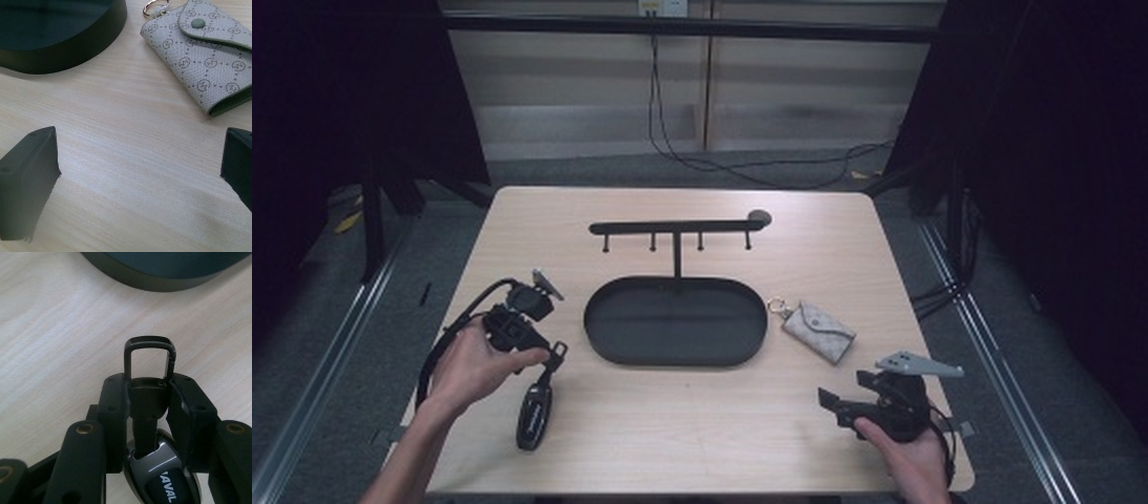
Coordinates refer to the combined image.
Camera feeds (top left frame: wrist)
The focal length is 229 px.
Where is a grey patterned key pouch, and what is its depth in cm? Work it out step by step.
Pixel: (217, 52)
Endpoints: (178, 78), (242, 25)
Size in pixels = √((242 − 178)² + (78 − 25)²) = 83 px
Real size ≈ 6.0 cm
Depth = focal length × real size / size in pixels = 229 × 6.0 / 83 = 16.6 cm
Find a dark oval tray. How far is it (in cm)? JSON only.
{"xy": [28, 56], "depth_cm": 19.8}
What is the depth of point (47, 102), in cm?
19.7
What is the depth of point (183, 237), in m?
0.125
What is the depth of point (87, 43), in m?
0.201
